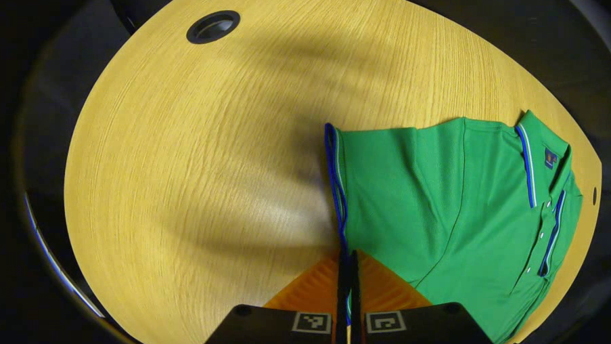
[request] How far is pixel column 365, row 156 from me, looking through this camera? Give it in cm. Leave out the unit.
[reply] 13.6
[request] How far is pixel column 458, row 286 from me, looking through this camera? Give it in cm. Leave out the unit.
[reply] 12.8
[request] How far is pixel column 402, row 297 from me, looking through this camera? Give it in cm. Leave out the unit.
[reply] 7.8
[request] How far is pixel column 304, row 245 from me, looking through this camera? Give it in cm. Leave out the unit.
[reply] 13.3
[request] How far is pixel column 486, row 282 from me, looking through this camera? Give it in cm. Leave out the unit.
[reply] 12.7
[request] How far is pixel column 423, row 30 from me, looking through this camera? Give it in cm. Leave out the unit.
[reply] 14.8
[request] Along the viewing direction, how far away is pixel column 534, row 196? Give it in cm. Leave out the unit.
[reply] 13.0
